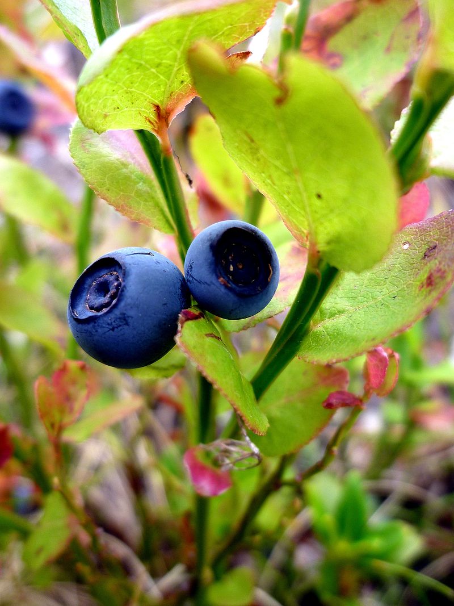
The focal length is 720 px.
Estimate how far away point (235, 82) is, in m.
0.042
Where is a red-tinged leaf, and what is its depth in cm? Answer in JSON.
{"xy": [219, 365], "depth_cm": 4.8}
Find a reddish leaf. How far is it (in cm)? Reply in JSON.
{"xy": [63, 396], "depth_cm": 7.0}
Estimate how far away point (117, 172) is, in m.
0.058
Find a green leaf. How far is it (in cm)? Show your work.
Location: (306, 154)
Edges: (202, 43), (387, 246)
Apparent size = √((387 - 202)² + (246 - 43)²) = 275 px
Actual size ≈ 1.7 cm
Distance from the camera = focal length · actual size / apparent size = 720 · 1.7 / 275 = 4.5 cm
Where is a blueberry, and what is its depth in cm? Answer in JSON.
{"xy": [127, 306], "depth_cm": 5.0}
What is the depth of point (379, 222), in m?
0.044
